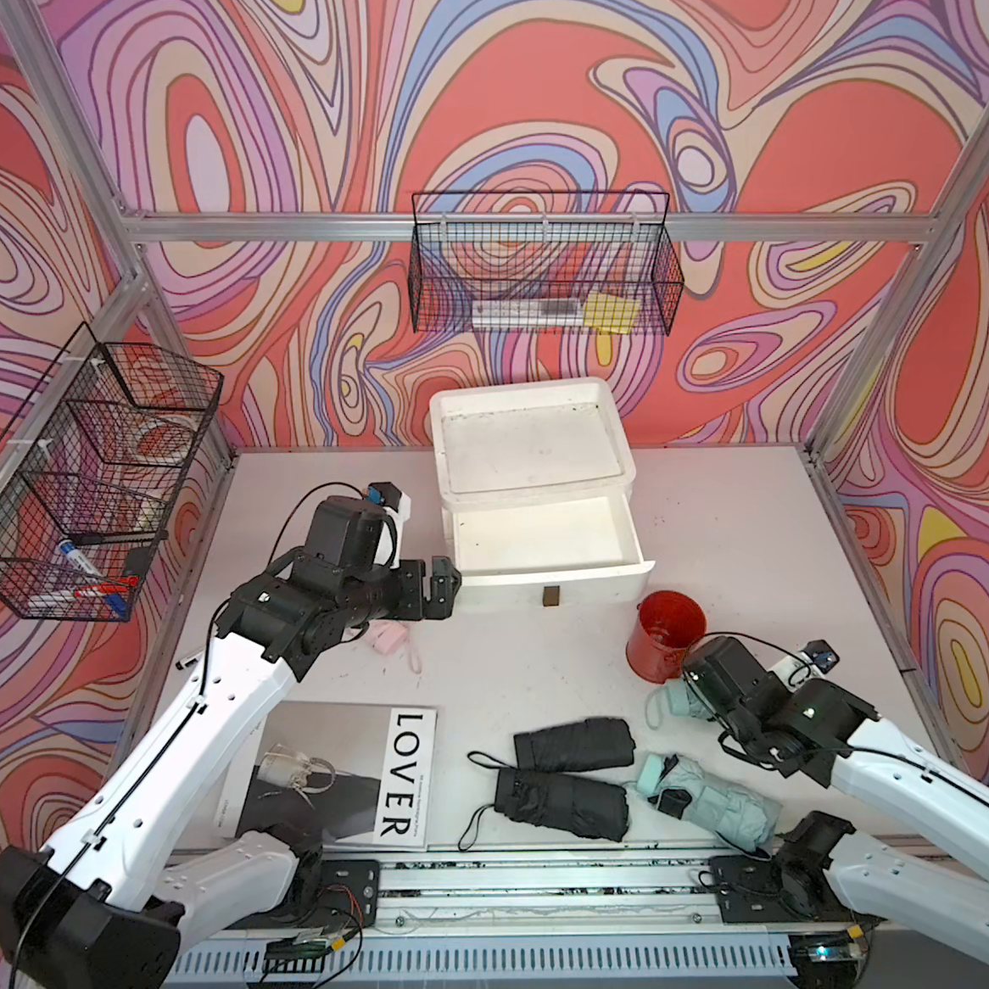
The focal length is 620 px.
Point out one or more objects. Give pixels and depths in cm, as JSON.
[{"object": "LOVER magazine", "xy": [359, 773], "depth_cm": 80.6}, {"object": "yellow sponge in basket", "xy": [602, 310], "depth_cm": 92.6}, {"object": "clear box in basket", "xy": [533, 312], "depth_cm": 82.8}]
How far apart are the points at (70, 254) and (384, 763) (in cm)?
79.1
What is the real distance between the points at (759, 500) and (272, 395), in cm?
92.5
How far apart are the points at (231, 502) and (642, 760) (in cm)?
84.3
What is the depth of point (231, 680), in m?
0.46
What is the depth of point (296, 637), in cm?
48.9
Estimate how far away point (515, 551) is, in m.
0.88
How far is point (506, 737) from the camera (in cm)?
87.4
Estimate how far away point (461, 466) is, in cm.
88.8
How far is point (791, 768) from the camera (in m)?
0.56
